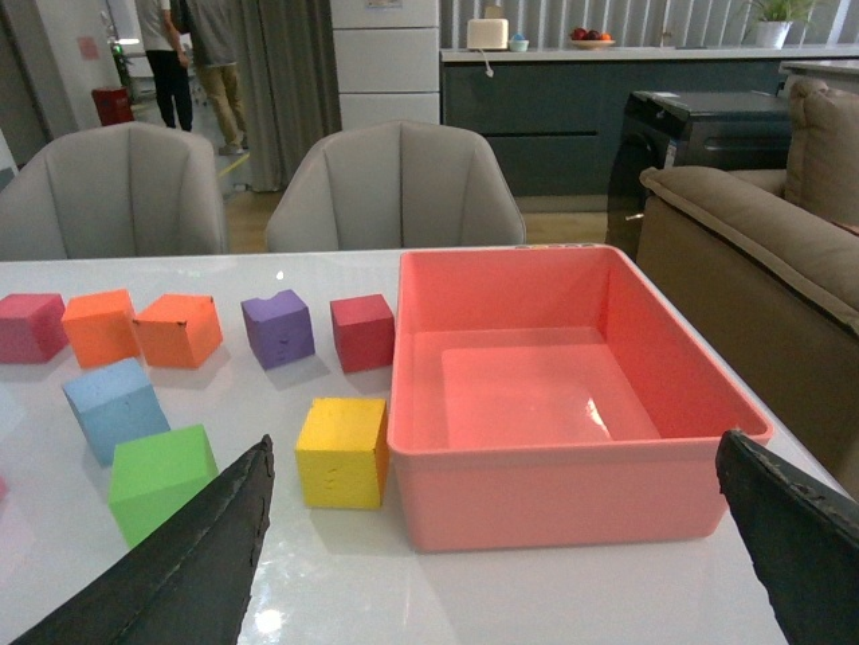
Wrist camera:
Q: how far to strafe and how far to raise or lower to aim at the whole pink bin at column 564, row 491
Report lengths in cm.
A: 7.7cm right and 19.1cm down
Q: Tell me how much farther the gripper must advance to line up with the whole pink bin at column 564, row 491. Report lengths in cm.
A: 16.8cm
